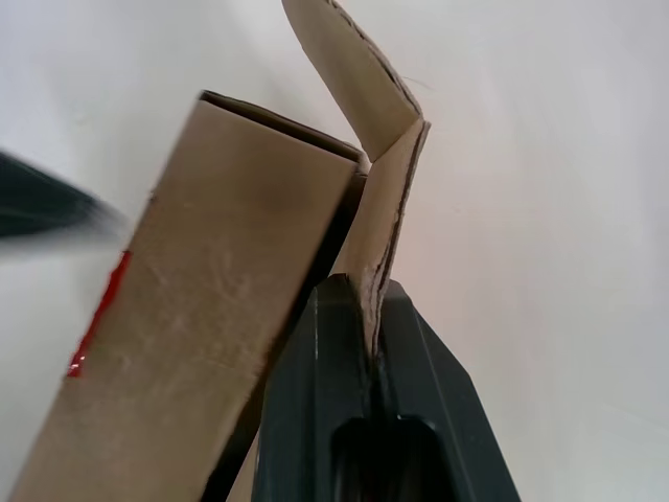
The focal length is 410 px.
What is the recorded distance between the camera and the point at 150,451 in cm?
10.5

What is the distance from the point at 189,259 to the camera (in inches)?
4.15

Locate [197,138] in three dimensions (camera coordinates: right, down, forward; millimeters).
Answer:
(-34, -29, 105)

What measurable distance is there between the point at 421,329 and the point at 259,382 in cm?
4.9

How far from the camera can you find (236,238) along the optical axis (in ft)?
0.339

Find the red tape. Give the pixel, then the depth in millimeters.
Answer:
(100,314), 109 millimeters

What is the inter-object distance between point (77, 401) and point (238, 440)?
0.047 metres

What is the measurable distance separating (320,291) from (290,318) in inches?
0.93

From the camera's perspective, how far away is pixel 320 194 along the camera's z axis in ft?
0.325

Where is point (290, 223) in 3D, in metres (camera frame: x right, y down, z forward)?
(-0.009, -0.007, 0.100)

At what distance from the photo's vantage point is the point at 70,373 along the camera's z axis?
11.1 centimetres

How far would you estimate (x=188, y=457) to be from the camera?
0.102 m

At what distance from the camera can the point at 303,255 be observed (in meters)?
0.099

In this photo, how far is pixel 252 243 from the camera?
0.336 ft

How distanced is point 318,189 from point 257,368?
1.79 inches
